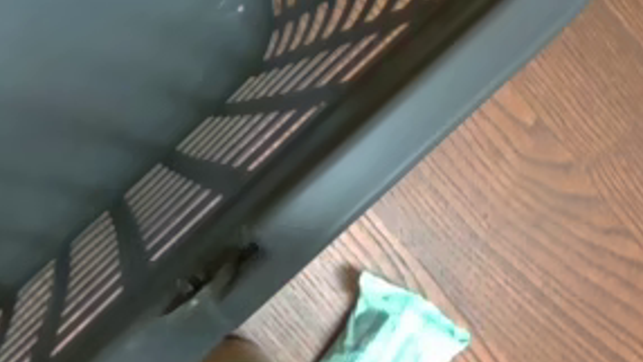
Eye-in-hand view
Query: In terms of distance to the camera, which is greater: the spot at [178, 102] or the spot at [450, 104]?
Result: the spot at [178, 102]
Query: Give me the range from the camera to the spot at [66, 7]. No need to be exact. Don't use digits.
Result: forty-one centimetres
Query: I want to know how far the spot at [131, 12] is from the camera. No need to be exact. Don't use digits.
Result: forty-one centimetres
Query: Which sits further from the lens, the spot at [84, 1] or the spot at [619, 178]?
Result: the spot at [619, 178]
Query: Quick one: depth of the spot at [243, 302]? No need to be exact. Don't use digits.
Result: sixteen centimetres
Query: Can you measure the spot at [84, 1] to the spot at [450, 104]? No need to be exact. Don't use digits.
Result: thirty centimetres
